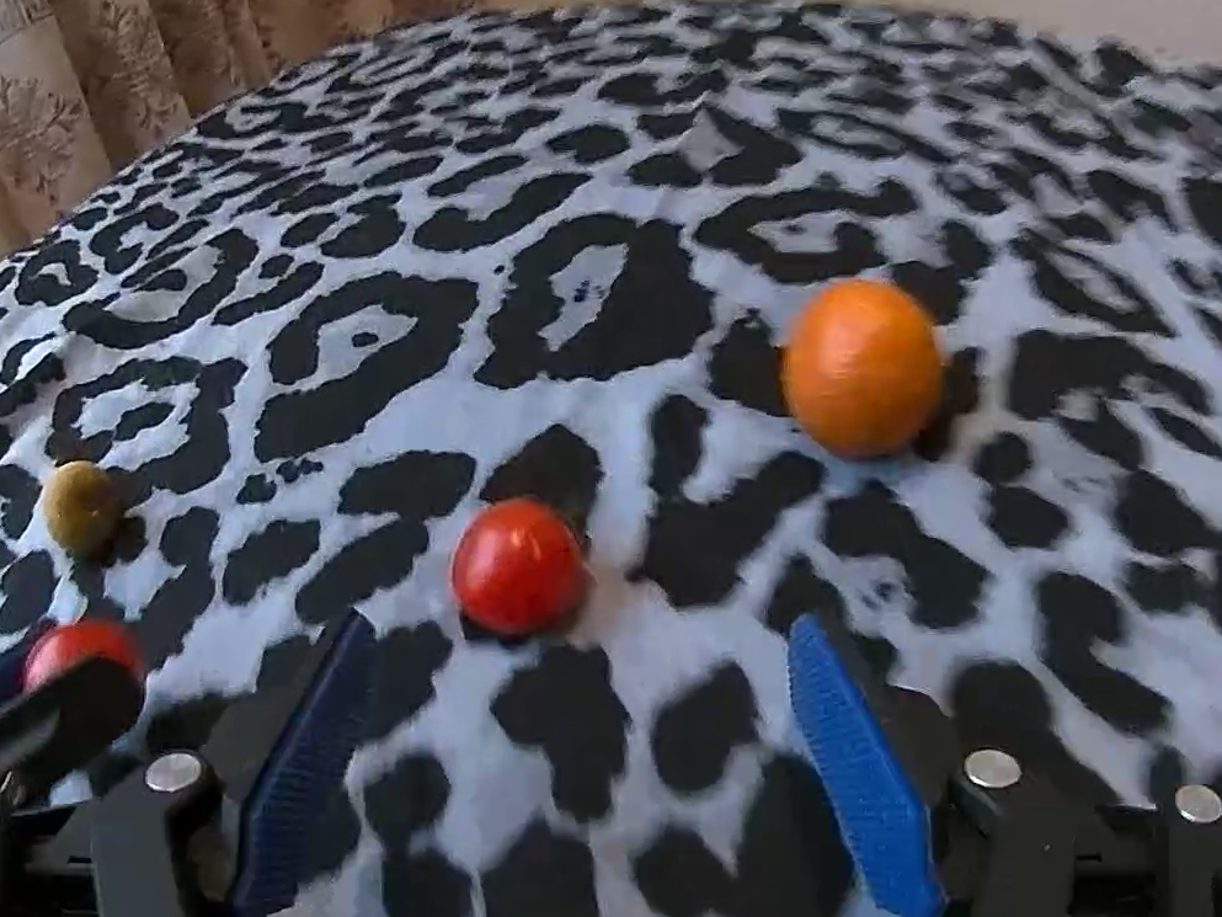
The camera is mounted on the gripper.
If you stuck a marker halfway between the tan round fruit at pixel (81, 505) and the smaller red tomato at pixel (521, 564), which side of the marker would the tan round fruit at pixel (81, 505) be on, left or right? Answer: left
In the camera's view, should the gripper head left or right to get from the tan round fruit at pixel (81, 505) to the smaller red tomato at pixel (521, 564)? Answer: right
